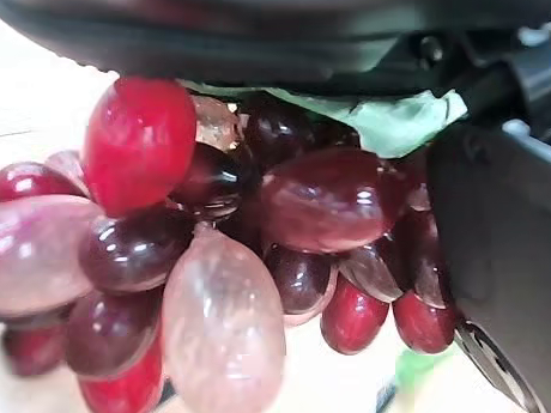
| more remote of point (253, 366) and point (41, 171) | point (41, 171) |
| point (532, 297) to point (443, 158) dist | 2.9 cm |
| true distance point (189, 97) to point (539, 238) | 6.6 cm |
| point (272, 34) depth value | 5.2 cm |
| point (189, 97) depth | 7.1 cm |
| point (443, 158) distance from lens | 6.8 cm |
